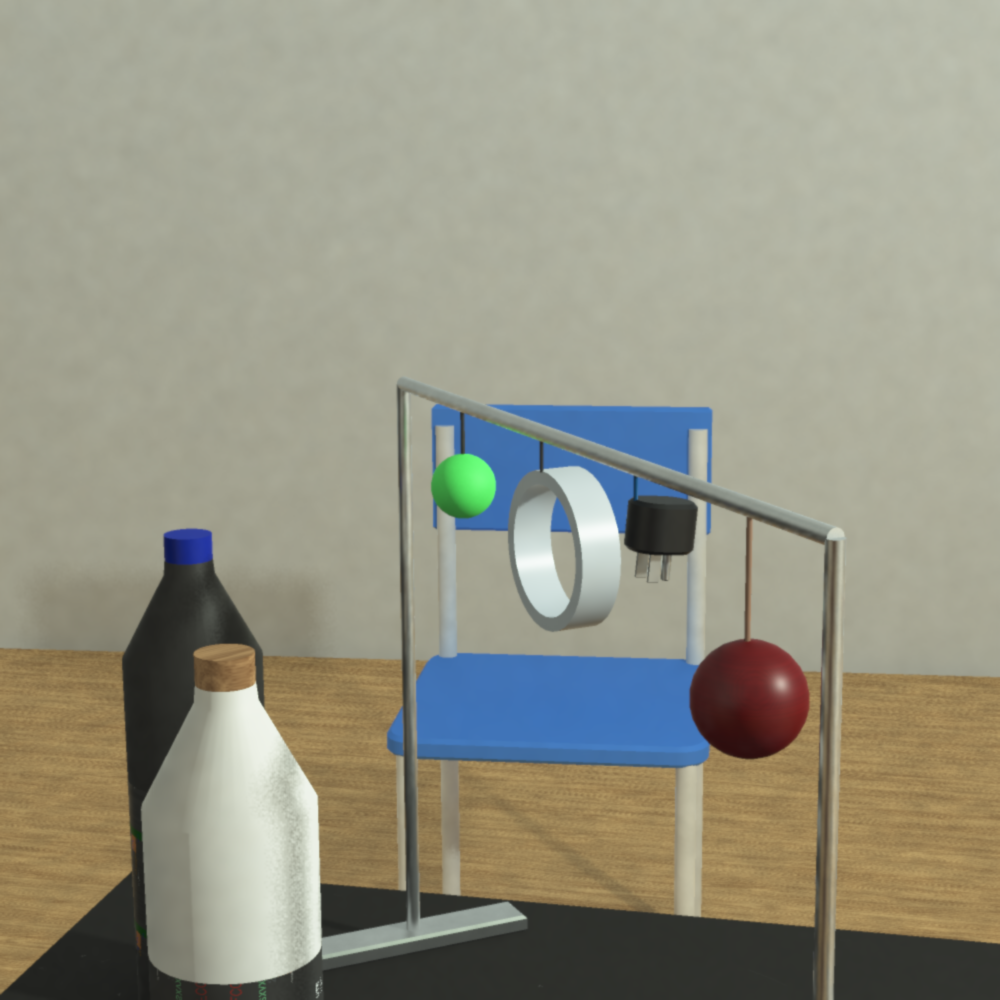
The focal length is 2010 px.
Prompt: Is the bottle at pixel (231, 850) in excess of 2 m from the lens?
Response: no

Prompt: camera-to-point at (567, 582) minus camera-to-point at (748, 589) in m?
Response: 3.66 m

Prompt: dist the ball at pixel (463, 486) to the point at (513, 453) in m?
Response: 1.81 m

